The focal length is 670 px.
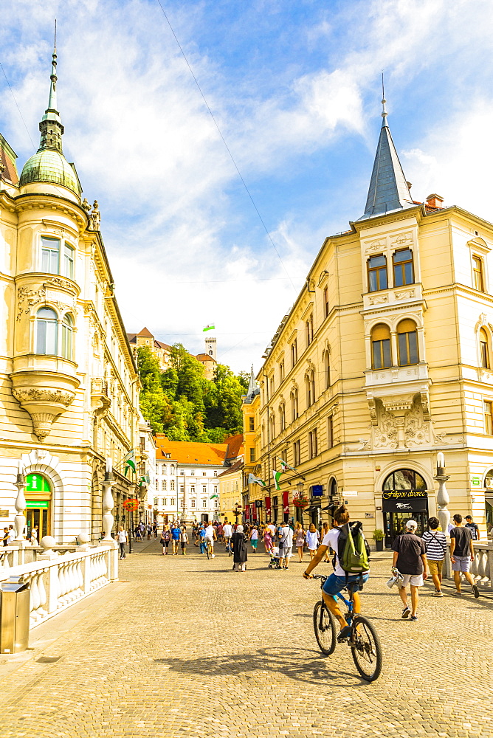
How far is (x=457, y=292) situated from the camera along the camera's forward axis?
1218 inches

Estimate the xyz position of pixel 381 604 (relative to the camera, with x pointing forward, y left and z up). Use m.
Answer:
(13.43, -2.69, -4.71)

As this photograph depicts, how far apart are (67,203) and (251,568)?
718 inches

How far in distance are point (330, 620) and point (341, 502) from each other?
24278 millimetres

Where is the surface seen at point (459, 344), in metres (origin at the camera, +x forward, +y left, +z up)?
(30.55, -9.67, 1.12)

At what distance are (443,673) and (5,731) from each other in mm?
4621

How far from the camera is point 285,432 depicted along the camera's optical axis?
169ft

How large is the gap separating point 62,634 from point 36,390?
781 inches

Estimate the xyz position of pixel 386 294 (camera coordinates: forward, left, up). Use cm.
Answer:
(3172, -660, 353)

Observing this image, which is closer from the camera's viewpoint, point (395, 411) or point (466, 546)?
point (466, 546)

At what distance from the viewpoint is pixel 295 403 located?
156 ft

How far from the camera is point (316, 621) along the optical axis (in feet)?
28.4

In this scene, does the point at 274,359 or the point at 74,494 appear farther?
the point at 274,359

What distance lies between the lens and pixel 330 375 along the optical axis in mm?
35719

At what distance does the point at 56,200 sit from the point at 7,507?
13.8 m

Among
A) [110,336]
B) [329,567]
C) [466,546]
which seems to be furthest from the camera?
[110,336]

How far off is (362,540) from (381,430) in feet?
79.0

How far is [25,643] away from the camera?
29.5 ft

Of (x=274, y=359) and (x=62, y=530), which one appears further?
(x=274, y=359)

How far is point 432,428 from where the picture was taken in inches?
1193

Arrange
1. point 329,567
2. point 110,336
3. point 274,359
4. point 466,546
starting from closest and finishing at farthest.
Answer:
point 466,546 < point 329,567 < point 110,336 < point 274,359

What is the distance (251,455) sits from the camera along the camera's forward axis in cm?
7825

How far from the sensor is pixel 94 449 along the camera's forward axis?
3338 cm
